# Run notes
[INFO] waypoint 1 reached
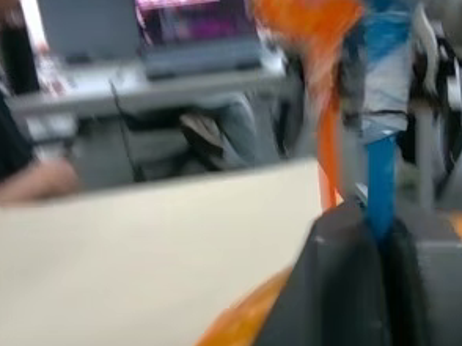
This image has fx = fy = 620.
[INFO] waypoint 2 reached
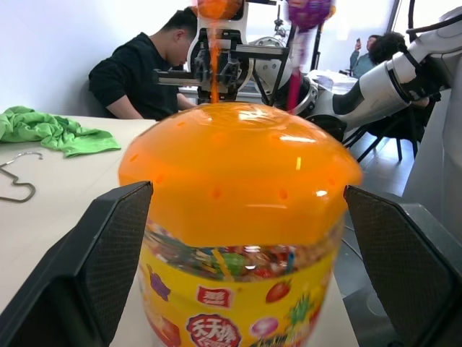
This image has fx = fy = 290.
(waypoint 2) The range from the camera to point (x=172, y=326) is 161 mm.
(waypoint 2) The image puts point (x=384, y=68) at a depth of 357 mm.
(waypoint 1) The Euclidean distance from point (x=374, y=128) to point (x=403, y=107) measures 6 mm.
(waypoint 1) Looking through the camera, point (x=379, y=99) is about 98 mm away.
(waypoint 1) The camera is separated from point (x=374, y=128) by 97 mm.
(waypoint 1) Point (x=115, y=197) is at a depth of 813 mm.
